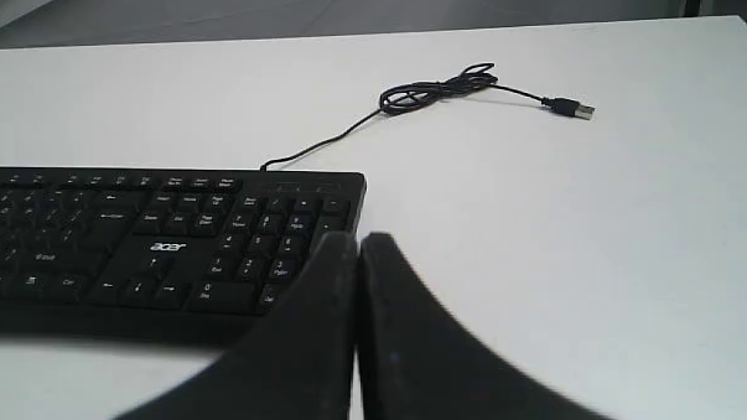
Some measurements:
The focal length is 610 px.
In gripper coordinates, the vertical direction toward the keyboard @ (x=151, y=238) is down.
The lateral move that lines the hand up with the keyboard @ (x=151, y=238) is 0.125 m to the left.
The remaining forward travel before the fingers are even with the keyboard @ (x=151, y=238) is 0.245 m.
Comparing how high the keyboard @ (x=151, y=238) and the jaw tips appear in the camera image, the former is higher.
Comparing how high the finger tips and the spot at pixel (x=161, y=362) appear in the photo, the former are higher.
